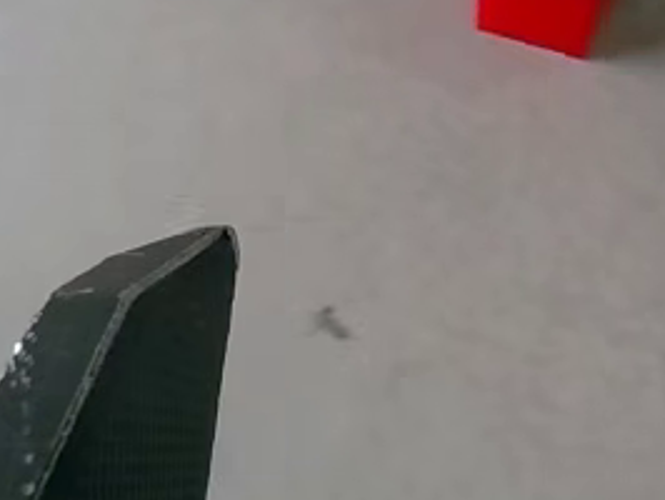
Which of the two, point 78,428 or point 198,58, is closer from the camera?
point 78,428

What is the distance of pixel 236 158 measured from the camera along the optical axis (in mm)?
230

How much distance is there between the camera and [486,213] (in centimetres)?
21.7

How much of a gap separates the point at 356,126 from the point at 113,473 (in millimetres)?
171

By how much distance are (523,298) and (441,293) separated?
1.7cm

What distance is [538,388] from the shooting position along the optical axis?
18.8 centimetres

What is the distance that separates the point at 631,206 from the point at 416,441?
7.6 centimetres

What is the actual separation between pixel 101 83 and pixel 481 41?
3.80 inches

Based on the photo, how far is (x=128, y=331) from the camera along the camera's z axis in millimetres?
77

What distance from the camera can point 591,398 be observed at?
185 millimetres

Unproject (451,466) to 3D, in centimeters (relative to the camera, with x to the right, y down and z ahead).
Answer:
(2.2, 3.9, 17.8)

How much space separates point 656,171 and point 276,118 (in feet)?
0.298

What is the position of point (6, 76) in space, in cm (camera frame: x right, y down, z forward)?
(-8.0, -4.3, 25.2)

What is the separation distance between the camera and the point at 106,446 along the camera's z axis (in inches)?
2.82

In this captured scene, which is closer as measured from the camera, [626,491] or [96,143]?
[626,491]

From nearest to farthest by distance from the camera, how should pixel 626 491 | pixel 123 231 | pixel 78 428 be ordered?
pixel 78 428, pixel 626 491, pixel 123 231

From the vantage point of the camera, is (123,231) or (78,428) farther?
(123,231)

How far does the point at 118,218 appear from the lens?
0.220 m

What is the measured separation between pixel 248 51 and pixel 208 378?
171 millimetres

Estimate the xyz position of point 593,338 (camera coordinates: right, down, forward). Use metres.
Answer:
(0.052, 0.018, 0.194)

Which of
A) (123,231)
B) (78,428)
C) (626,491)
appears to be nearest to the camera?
(78,428)

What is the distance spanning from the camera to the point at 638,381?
0.614ft

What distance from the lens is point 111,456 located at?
0.072 metres
